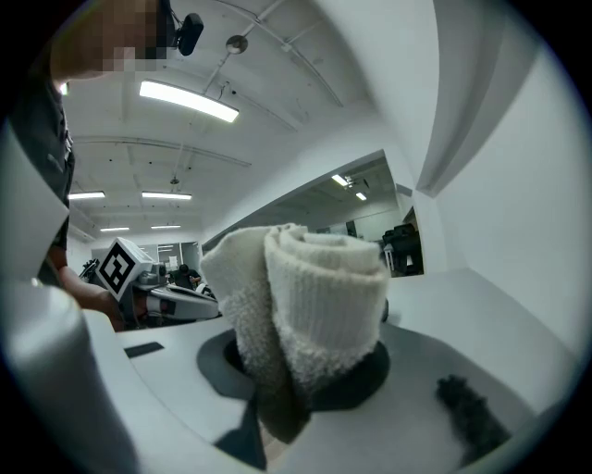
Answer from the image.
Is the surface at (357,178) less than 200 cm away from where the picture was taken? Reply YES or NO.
NO

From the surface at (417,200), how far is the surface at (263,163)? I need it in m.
3.055 m

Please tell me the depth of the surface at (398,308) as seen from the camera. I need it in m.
0.487 m

